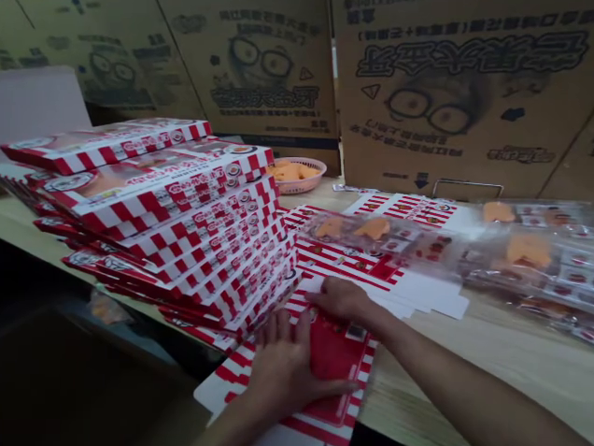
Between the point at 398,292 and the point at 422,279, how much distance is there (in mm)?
57

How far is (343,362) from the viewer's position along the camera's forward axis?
1.270 feet

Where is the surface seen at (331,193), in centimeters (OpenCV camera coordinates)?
(10.2, -11.1, 83.3)

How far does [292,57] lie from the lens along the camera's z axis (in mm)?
696

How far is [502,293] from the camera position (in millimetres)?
458

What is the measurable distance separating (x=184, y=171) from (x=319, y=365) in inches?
13.94

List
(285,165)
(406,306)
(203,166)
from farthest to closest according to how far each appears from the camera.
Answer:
(285,165) > (406,306) > (203,166)

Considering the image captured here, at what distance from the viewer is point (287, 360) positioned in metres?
0.352

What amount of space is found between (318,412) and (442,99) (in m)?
0.699

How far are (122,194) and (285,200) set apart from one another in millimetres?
582

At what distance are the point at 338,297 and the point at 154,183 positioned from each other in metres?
0.279

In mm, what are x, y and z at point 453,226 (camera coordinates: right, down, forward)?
(342, 9, 624)

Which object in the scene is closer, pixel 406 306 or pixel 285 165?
pixel 406 306

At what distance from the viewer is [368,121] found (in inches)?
26.20

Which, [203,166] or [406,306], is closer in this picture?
[203,166]

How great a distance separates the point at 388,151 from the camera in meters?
0.703

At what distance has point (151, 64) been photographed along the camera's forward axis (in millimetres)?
874

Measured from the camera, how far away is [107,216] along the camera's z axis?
24.2cm

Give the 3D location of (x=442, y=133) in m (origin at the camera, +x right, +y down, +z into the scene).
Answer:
(0.321, -0.260, 0.621)

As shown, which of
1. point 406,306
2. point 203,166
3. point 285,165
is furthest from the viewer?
point 285,165

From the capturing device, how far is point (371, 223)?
0.621 metres

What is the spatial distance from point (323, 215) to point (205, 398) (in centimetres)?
49.7
